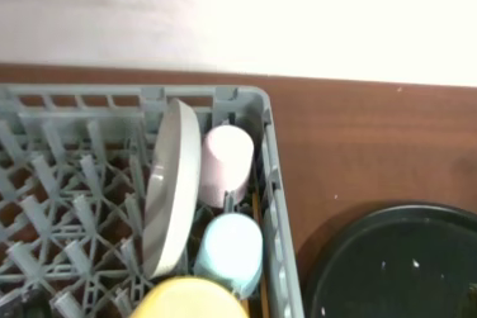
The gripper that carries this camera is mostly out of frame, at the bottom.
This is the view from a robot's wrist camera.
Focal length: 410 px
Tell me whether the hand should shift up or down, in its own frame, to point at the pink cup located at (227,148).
Down.

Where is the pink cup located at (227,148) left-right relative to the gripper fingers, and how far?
Left 3.5 centimetres.

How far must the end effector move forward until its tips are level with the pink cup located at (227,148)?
Roughly 36.1 centimetres.

